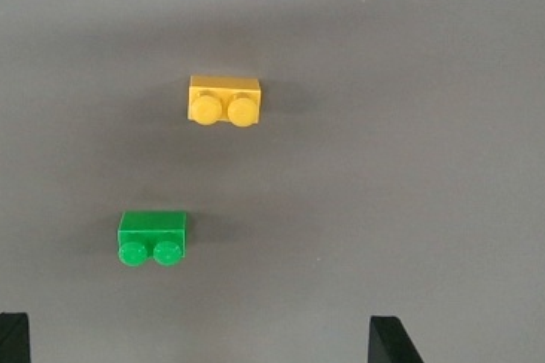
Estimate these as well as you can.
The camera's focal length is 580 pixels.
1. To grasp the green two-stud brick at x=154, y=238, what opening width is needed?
0.063 meters.
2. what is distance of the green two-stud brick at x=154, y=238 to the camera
0.546 meters.
